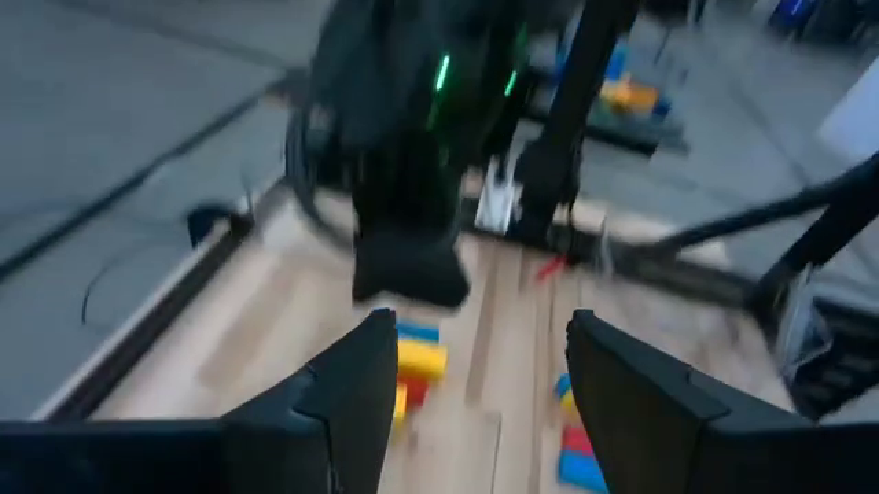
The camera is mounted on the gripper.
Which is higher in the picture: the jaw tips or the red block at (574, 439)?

the jaw tips

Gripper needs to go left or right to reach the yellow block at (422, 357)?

left

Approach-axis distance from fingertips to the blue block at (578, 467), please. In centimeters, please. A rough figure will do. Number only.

23

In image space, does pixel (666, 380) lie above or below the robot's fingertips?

below

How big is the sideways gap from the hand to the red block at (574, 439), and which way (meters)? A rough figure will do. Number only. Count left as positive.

-0.12

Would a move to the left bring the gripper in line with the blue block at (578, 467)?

no

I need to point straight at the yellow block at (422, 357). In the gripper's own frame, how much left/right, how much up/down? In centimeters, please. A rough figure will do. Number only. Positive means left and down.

3, 21

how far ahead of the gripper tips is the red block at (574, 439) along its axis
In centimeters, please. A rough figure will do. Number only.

26

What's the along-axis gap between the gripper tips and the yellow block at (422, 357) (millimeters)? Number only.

302

